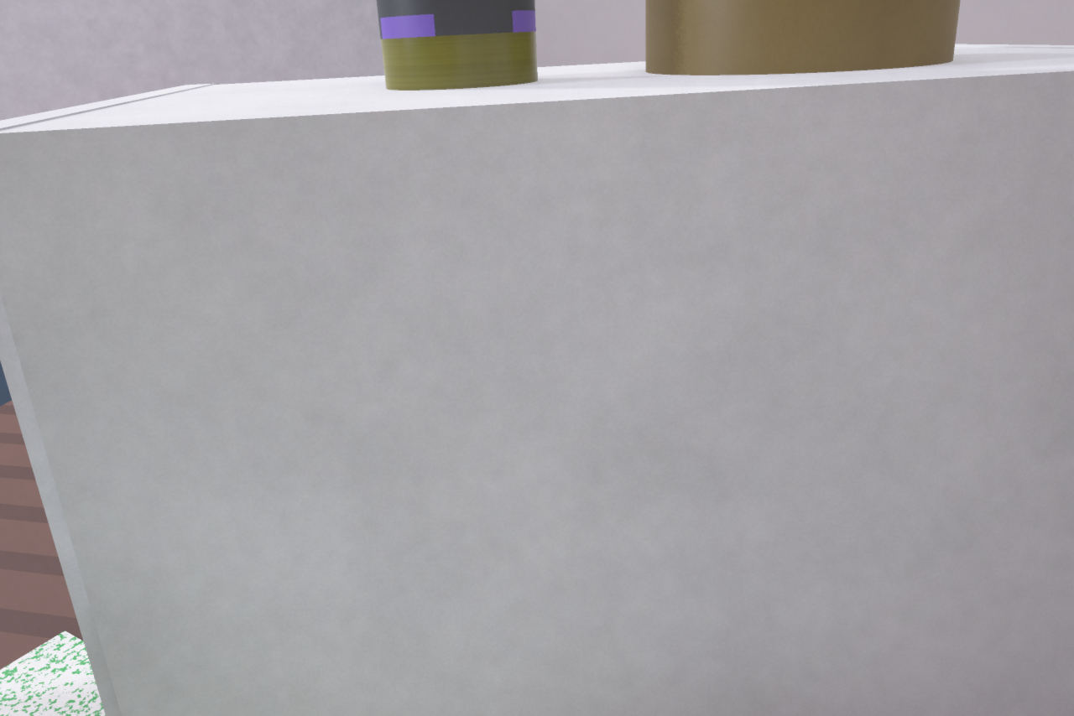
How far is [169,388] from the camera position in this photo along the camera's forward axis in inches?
7.99

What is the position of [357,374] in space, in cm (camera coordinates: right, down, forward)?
(-4.4, 0.4, 20.7)

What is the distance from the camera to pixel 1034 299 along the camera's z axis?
22.3cm

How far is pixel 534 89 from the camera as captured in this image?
9.19 inches

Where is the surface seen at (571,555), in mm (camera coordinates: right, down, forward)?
(10, 55, 234)

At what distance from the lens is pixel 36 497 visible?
458 millimetres

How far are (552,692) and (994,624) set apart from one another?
139mm

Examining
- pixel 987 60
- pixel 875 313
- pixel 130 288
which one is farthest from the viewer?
pixel 987 60

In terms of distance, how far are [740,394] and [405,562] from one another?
0.329 ft

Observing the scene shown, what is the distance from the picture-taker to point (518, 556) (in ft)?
0.76

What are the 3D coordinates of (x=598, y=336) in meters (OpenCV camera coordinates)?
(0.015, -0.005, 0.212)

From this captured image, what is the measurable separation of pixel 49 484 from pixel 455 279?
0.377ft

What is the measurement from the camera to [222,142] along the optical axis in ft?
0.61

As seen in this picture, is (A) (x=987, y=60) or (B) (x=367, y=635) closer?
(B) (x=367, y=635)

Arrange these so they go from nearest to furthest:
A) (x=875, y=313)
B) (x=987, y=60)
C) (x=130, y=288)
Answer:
(x=130, y=288) → (x=875, y=313) → (x=987, y=60)

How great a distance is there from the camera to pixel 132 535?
215mm

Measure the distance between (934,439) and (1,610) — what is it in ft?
1.24

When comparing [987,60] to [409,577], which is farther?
[987,60]

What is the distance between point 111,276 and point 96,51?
3502 mm

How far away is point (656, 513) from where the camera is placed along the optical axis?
23.2 centimetres

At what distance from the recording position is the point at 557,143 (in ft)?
0.64

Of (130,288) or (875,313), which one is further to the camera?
(875,313)

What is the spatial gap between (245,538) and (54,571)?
23.3cm
